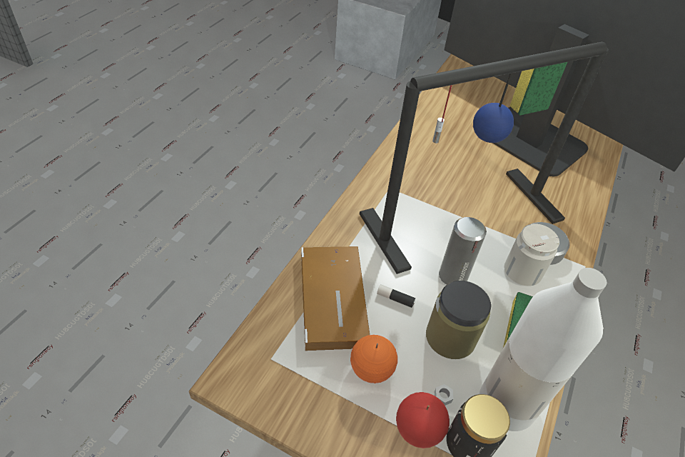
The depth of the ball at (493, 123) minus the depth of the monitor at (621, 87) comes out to -18 centimetres.
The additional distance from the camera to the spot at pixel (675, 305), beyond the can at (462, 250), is 120 centimetres.
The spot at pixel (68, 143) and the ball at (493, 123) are 222 centimetres apart.
